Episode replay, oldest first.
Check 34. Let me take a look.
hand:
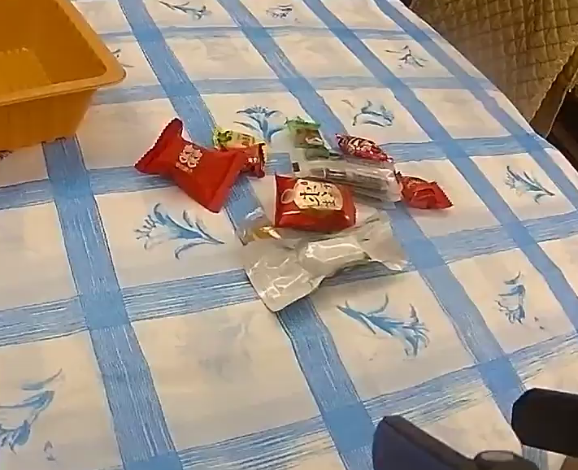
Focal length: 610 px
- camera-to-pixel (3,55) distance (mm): 523
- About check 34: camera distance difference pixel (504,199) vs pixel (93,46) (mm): 102
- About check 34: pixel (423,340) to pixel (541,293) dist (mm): 136
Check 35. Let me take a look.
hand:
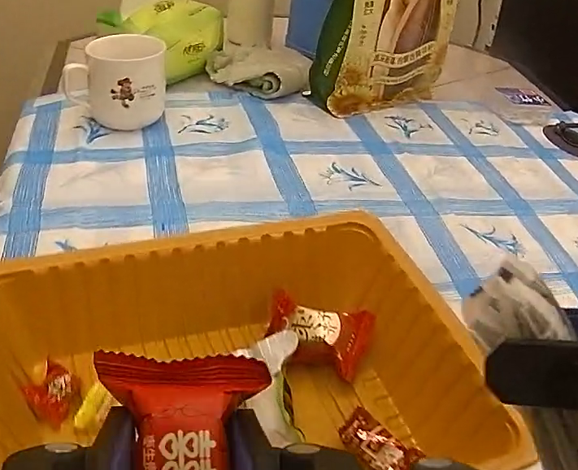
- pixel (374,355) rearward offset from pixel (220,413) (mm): 265
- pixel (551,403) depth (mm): 160
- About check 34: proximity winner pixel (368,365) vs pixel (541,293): pixel (368,365)
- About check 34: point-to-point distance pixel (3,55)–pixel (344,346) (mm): 419
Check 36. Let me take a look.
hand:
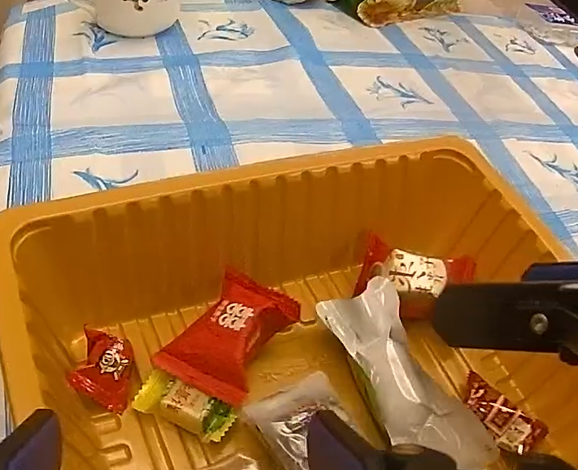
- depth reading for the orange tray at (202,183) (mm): 287
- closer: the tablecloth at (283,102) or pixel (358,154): pixel (358,154)
